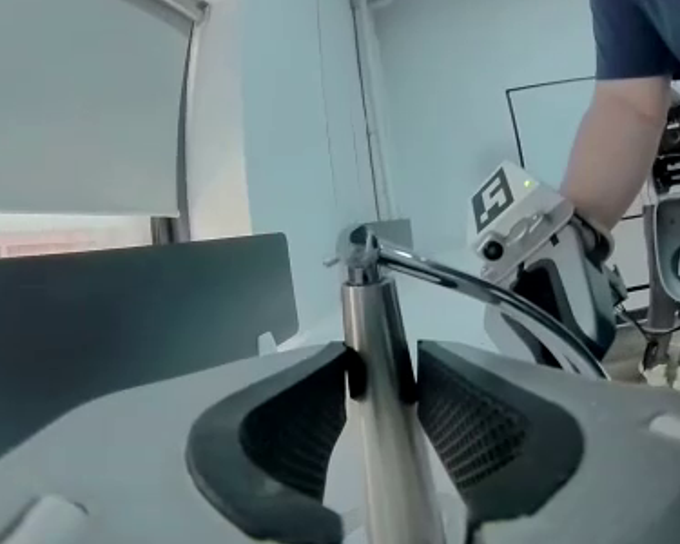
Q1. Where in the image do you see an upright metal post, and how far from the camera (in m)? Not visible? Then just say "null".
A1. (379, 441), 0.115 metres

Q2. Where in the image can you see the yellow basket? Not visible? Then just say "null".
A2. null

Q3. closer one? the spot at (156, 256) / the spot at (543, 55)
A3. The spot at (156, 256).

